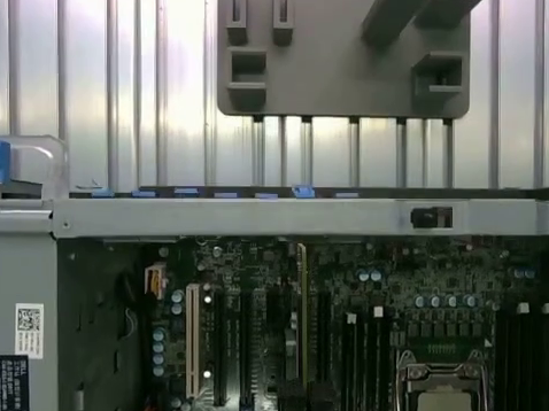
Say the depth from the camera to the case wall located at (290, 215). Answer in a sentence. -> It's about 20.7 cm away.
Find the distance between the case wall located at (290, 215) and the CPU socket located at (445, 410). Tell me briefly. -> ~24.8 cm
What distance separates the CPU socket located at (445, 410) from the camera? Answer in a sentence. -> The camera is 35.0 cm from the CPU socket located at (445, 410).
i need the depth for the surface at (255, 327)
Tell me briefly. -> Roughly 35.4 cm.
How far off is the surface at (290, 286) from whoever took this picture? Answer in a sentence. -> I'd estimate 35.5 cm.
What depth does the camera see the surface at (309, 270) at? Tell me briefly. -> 35.7 cm from the camera.
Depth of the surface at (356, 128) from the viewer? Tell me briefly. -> 38.1 cm or so.
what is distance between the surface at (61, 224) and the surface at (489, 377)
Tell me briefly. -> Estimated: 33.7 cm.
